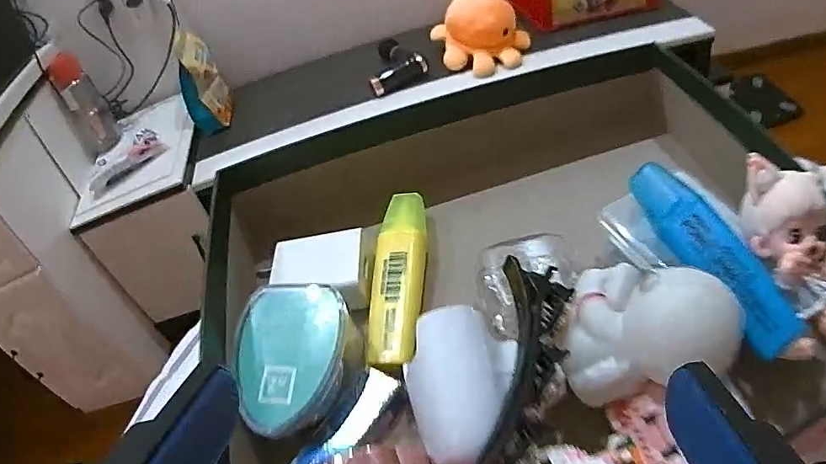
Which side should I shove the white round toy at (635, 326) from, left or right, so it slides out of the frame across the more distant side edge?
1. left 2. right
2.
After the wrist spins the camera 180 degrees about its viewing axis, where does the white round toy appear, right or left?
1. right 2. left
2.
